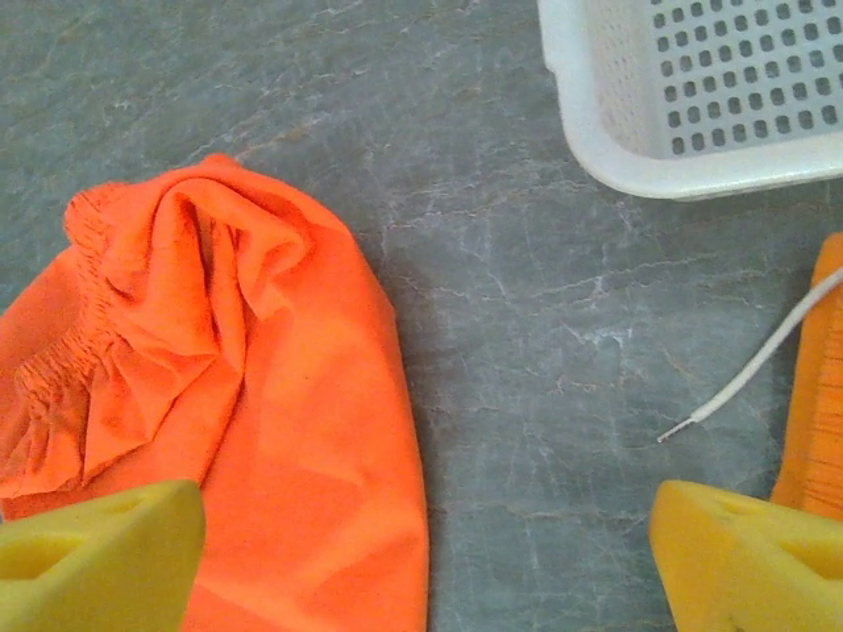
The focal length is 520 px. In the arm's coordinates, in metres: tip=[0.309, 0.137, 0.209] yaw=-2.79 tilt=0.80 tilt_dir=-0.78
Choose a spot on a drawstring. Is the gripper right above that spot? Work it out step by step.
Drawstring: pixel (821, 290)
Where the gripper would land: (577, 465)
Offset right in the image ~ 0.108 m
Offset up in the image ~ 0.072 m
Image right, in the arm's axes = (cos(yaw), sin(yaw)) = (cos(-2.79), sin(-2.79)) = (-0.939, -0.344)
Image up, in the arm's axes = (-sin(yaw), cos(yaw)) = (0.344, -0.939)
Move = offset right * image right + offset up * image up = 0.108 * (-0.939, -0.344) + 0.072 * (0.344, -0.939) = (-0.077, -0.105) m
Goal = tip + move = (0.309, 0.137) + (-0.077, -0.105) = (0.232, 0.032) m
Distance to move = sqrt((-0.077)**2 + (-0.105)**2) = 0.130 m
Lined up (within 0.02 m)? 0.130 >= 0.02, so no
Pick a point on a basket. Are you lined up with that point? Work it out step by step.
Basket: pixel (706, 98)
Where the gripper would land: (577, 465)
Offset right in the image ~ 0.083 m
Offset up in the image ~ 0.190 m
Image right, in the arm's axes = (cos(yaw), sin(yaw)) = (cos(-2.79), sin(-2.79)) = (-0.939, -0.344)
Image up, in the arm's axes = (-sin(yaw), cos(yaw)) = (0.344, -0.939)
Move = offset right * image right + offset up * image up = 0.083 * (-0.939, -0.344) + 0.190 * (0.344, -0.939) = (-0.013, -0.207) m
Goal = tip + move = (0.309, 0.137) + (-0.013, -0.207) = (0.296, -0.070) m
Distance to move = sqrt((-0.013)**2 + (-0.207)**2) = 0.207 m
Lined up (within 0.02 m)? 0.207 >= 0.02, so no
